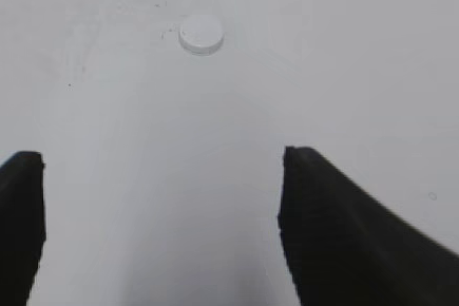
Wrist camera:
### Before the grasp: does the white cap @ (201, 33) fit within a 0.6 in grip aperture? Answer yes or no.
No.

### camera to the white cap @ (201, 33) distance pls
Looks like 44.5 cm.

